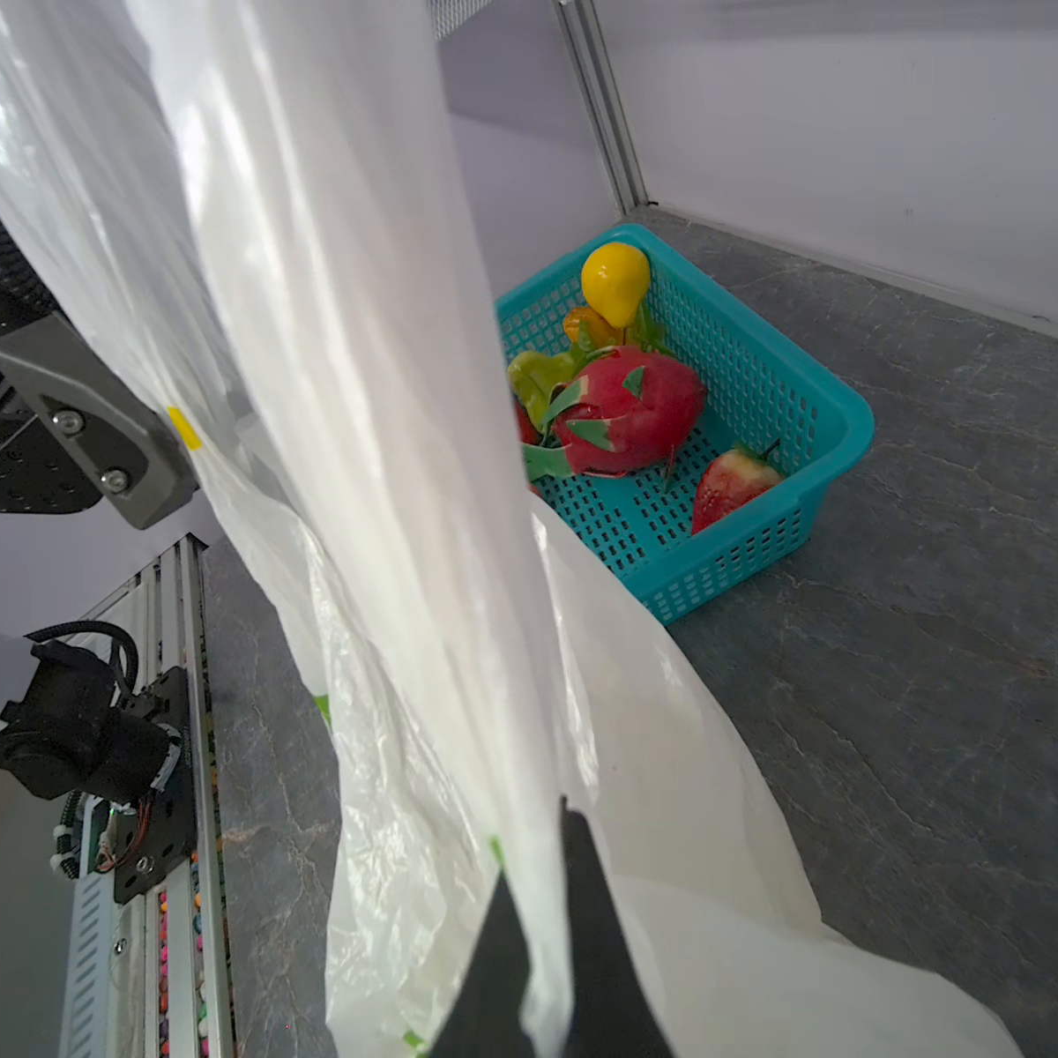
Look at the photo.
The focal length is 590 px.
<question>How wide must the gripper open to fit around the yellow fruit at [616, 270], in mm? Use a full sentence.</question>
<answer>In reality, the yellow fruit at [616, 270] is 57 mm wide.</answer>
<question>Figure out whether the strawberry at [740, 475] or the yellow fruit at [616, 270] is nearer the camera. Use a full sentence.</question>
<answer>Comparing the yellow fruit at [616, 270] and the strawberry at [740, 475], the smaller distance from the camera belongs to the strawberry.</answer>
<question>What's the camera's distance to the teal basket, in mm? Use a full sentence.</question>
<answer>Seen from the camera, the teal basket lies at a depth of 394 mm.</answer>
